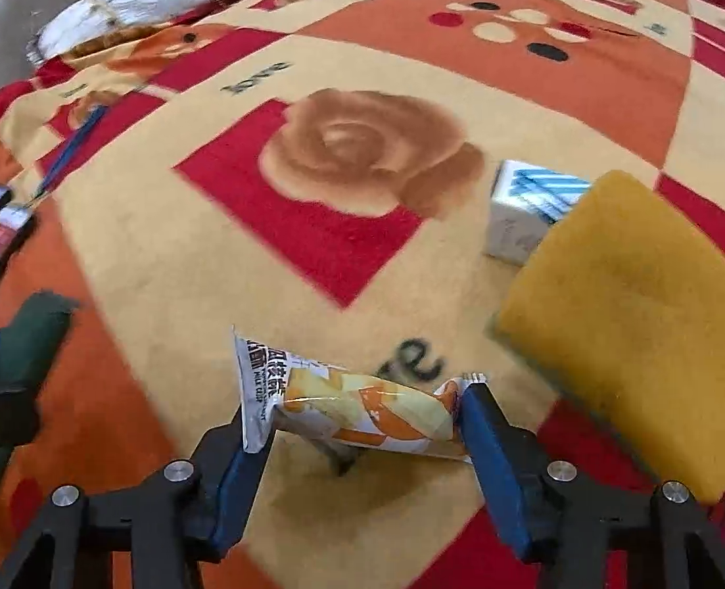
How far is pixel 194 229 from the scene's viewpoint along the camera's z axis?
19.1 cm

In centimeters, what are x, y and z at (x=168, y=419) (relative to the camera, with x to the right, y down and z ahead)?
(-7.3, 4.8, 13.6)

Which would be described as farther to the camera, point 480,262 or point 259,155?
point 259,155

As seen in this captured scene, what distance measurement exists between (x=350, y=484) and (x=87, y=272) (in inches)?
7.07

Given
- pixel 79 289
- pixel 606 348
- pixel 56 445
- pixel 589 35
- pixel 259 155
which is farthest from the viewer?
pixel 589 35

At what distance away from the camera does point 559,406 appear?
0.396 ft

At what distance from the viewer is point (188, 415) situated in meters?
0.136

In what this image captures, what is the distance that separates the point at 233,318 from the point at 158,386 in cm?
4.2

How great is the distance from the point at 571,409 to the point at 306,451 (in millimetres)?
89

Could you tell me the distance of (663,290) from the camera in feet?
0.291

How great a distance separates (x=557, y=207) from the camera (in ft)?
0.425

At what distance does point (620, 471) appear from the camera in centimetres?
10.4

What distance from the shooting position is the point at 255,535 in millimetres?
110

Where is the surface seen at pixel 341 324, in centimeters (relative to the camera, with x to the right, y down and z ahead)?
(-0.8, 1.1, 15.0)

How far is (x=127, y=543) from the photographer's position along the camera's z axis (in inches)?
2.40

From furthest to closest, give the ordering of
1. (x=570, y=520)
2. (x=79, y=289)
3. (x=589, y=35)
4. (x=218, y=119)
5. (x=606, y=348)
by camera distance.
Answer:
(x=589, y=35)
(x=218, y=119)
(x=79, y=289)
(x=606, y=348)
(x=570, y=520)

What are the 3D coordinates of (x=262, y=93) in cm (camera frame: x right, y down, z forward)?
(-7.2, -14.5, 26.2)

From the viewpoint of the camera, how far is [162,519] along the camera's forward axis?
0.063m

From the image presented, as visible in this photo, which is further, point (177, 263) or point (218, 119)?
point (218, 119)

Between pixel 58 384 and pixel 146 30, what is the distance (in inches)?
34.07

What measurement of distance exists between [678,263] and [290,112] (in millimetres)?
230

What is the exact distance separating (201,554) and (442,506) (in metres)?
0.073

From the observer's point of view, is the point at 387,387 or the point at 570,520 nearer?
the point at 570,520
